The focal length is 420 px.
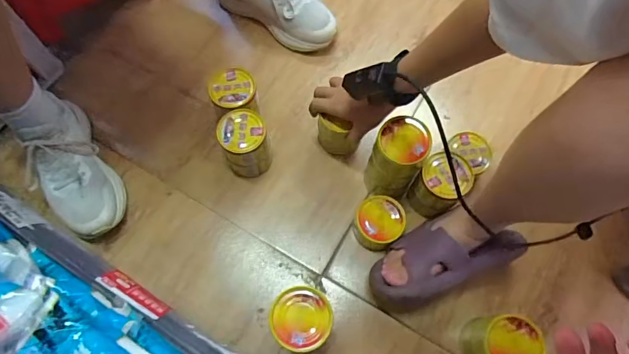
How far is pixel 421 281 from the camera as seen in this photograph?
557mm

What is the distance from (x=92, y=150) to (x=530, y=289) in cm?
69.7

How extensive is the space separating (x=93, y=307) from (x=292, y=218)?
0.321 m

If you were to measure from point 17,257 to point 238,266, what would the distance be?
29.1 cm

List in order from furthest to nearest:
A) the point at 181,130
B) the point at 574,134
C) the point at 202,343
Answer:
1. the point at 181,130
2. the point at 202,343
3. the point at 574,134

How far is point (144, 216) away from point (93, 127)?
0.205 meters

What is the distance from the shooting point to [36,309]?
38.3cm

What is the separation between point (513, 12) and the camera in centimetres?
30.2

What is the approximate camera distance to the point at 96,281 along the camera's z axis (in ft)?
1.623

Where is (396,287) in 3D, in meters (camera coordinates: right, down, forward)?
(0.107, 0.145, 0.556)

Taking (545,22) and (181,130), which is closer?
(545,22)

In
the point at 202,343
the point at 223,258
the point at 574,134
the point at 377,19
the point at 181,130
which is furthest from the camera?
the point at 377,19

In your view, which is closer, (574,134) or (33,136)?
(574,134)

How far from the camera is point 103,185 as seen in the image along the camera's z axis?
65.5 centimetres

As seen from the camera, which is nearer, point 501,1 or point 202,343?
point 501,1

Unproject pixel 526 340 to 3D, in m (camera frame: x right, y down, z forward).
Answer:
(0.255, 0.197, 0.511)

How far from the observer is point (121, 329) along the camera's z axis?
40.9 cm

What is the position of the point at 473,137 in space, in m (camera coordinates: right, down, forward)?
(0.248, -0.062, 0.662)

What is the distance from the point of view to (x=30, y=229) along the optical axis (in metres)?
0.535

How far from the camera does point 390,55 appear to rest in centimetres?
79.0

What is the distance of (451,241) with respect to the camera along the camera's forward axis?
22.53 inches

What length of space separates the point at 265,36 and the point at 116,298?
1.793 feet

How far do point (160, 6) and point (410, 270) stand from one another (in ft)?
2.294
